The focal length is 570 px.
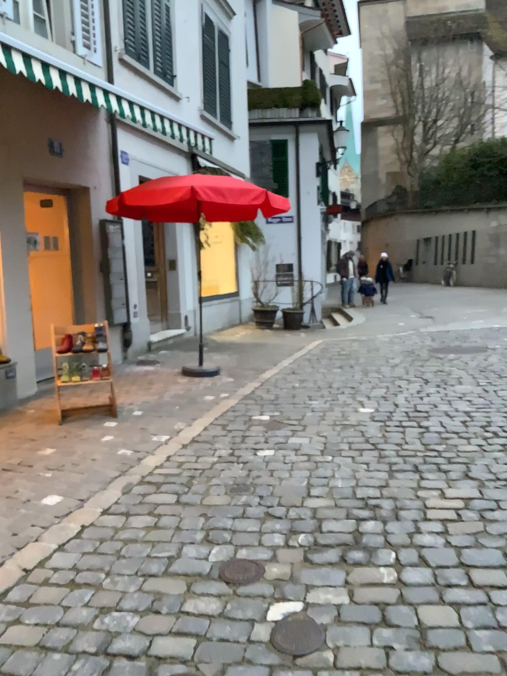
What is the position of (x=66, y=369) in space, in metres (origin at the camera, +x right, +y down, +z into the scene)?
(-1.52, 0.32, 4.63)

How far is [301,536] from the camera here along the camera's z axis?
2664 millimetres

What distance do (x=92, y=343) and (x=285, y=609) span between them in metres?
3.22

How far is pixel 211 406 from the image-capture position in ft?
15.9

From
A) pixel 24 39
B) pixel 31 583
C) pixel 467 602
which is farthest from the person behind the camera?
pixel 24 39

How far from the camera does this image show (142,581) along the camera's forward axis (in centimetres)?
236

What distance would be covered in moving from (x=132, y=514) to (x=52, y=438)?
4.75 ft

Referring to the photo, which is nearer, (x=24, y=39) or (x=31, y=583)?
(x=31, y=583)

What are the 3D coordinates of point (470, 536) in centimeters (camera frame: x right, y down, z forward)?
(98, 92, 254)

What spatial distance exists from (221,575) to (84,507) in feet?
3.42

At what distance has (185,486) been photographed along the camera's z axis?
3.31 meters

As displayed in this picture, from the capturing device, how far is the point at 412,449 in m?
3.71

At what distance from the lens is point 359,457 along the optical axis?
11.9ft

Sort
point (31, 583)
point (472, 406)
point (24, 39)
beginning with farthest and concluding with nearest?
point (472, 406) > point (24, 39) > point (31, 583)

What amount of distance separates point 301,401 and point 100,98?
292 cm

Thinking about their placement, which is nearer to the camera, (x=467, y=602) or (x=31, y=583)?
(x=467, y=602)

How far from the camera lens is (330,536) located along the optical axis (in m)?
2.64

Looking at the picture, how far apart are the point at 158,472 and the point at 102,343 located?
1.69 metres

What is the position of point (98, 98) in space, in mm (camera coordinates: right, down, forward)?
(-1156, -1740, 4227)

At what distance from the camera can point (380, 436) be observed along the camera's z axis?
4.01 metres

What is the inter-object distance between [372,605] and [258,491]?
1.17 m

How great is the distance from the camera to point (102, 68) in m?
4.50
